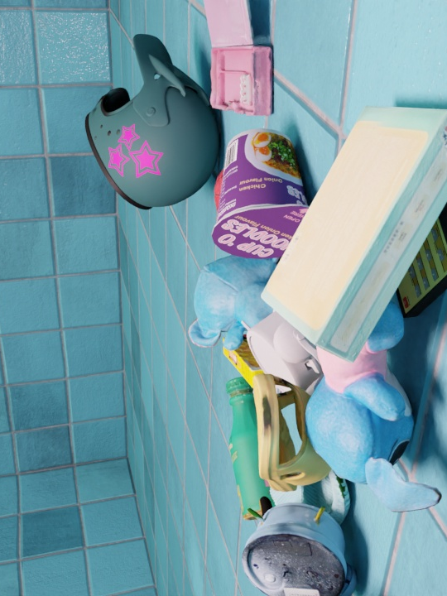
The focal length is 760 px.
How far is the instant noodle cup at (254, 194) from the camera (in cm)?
90.2
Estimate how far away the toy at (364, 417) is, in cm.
66.5
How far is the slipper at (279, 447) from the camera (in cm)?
79.6
